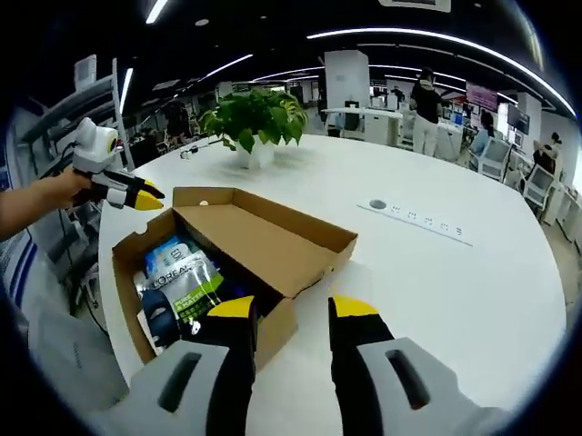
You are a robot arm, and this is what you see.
**Question:** Quick check: how far is the spot at (201, 312) from the spot at (137, 272) (cm)?
**Answer:** about 20.6 centimeters

**Question:** What's the distance to the spot at (137, 272) from the camera position (cm)?
**Answer:** about 25.7 centimeters

**Question:** depth of the spot at (276, 332)
Give it in cm.
**Answer:** about 16.0 centimeters

**Question:** delta depth the spot at (255, 92) vs the spot at (201, 312) (cm)?
**Answer:** about 32.9 centimeters

**Question:** Compute the depth of the spot at (167, 103) in camera coordinates. Give it in cm.
**Answer:** about 437.5 centimeters

**Question:** Range to the spot at (408, 134) (cm)?
**Answer:** about 229.5 centimeters

**Question:** From the viewpoint of this shot, is the spot at (274, 180) under 37 centimeters away? Answer yes or no.
**Answer:** no

**Question:** What is the direct line distance between the spot at (274, 180) and the spot at (408, 134) (cm)?
**Answer:** about 271.2 centimeters

